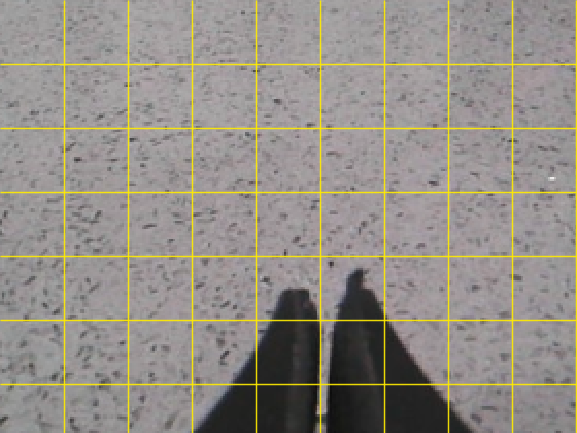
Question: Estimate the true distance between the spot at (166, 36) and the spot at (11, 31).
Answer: Somewhere around 6.0cm.

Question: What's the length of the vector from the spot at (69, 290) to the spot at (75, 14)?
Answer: I get 15.5cm.

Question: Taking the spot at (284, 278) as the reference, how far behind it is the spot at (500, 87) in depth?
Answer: The spot at (500, 87) is 6.3cm farther back.

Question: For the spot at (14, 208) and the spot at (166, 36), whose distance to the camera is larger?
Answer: The more distant is the spot at (166, 36).

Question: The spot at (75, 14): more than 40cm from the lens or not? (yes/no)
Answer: no

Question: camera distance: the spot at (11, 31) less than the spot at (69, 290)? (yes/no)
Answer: no

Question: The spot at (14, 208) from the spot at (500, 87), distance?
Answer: The distance is about 15.6cm.

